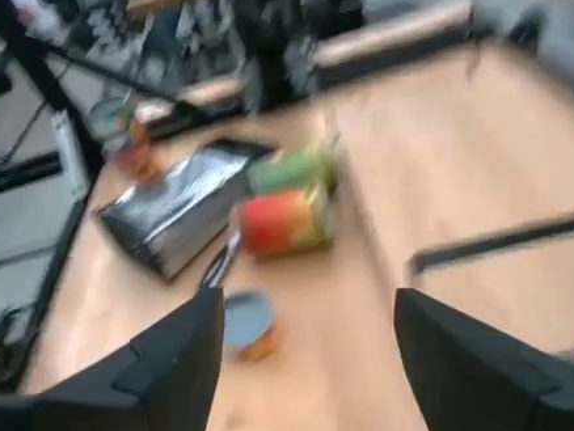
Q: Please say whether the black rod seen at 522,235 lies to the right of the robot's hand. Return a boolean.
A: true
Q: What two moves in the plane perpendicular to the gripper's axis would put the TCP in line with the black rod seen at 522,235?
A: right: 197mm / down: 73mm
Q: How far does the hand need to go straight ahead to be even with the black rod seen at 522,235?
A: 238mm
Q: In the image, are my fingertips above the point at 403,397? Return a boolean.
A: true
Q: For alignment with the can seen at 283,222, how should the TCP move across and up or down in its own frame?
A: left: 2mm / down: 94mm
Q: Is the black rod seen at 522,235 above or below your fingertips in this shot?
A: above
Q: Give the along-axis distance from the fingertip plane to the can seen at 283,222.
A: 330mm
